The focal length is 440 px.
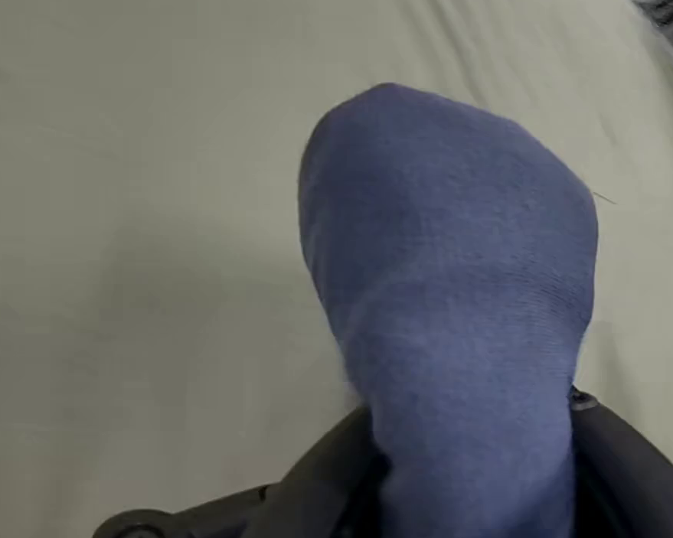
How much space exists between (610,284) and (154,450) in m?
0.442

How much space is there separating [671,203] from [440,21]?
0.525 meters

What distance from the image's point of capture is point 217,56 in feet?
0.806

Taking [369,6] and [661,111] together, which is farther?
[661,111]

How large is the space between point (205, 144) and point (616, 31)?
2.871ft

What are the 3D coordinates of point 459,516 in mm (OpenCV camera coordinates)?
(18, 44, 68)

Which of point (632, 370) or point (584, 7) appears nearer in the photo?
point (632, 370)

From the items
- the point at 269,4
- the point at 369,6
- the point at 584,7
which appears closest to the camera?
the point at 269,4

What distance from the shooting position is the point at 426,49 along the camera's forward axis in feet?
1.122

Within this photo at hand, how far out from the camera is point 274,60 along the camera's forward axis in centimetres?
26.5

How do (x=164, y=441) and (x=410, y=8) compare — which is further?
(x=410, y=8)

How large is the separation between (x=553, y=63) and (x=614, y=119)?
155 millimetres

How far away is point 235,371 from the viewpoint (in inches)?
8.63

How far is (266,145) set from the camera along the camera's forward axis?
0.253 metres

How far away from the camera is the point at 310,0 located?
0.950ft

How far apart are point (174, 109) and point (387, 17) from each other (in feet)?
0.677

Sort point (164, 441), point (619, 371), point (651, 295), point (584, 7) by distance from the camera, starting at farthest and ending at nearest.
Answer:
1. point (584, 7)
2. point (651, 295)
3. point (619, 371)
4. point (164, 441)

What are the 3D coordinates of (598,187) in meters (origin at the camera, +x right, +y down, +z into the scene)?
(0.307, -0.092, 0.440)

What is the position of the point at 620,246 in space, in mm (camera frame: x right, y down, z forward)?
(334, -18, 439)

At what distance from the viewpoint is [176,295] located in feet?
0.701

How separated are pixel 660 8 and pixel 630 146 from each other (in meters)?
3.618

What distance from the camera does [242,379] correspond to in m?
0.220

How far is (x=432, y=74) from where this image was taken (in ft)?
1.105
